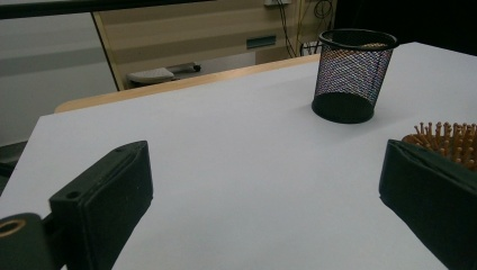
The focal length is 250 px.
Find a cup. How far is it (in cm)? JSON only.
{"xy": [357, 48], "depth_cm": 26.0}
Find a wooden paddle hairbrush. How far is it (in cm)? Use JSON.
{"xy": [451, 142], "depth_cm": 23.1}
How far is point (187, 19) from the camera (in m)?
1.339
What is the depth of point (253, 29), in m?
1.524
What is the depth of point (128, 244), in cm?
18.6
